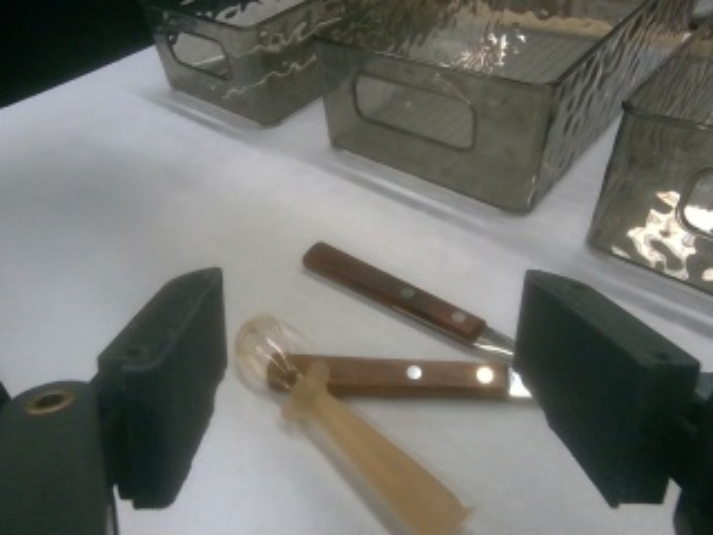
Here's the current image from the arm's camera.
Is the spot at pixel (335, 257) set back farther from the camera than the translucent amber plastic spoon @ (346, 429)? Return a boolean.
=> True
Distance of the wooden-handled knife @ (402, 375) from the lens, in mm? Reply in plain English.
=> Somewhere near 197 millimeters.
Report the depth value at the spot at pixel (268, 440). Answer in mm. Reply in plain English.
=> I'd say 193 millimeters.
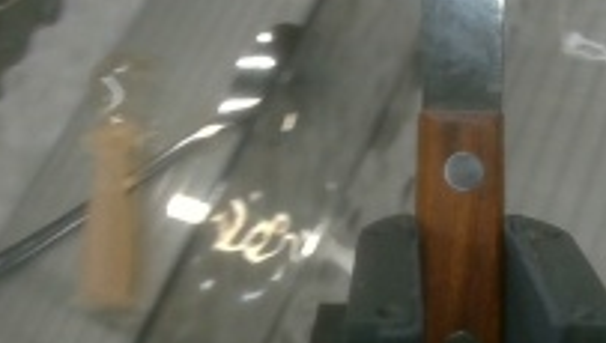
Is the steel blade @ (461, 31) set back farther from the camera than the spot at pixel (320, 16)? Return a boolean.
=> False
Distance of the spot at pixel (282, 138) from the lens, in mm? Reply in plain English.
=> Somewhere near 207 millimeters.
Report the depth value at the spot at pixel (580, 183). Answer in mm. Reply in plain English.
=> I'd say 227 millimeters.
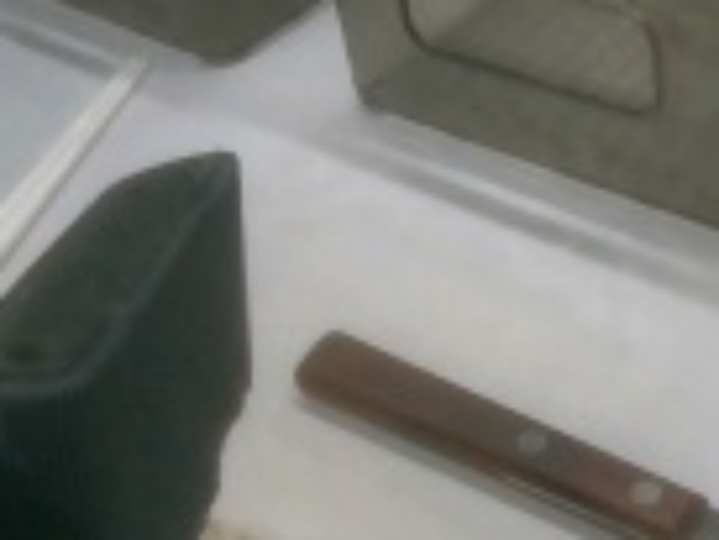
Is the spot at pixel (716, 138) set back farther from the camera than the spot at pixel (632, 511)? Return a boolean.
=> True
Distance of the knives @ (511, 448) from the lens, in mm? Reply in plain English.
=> Somewhere near 240 millimeters.
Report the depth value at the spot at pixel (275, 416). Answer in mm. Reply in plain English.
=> I'd say 273 millimeters.
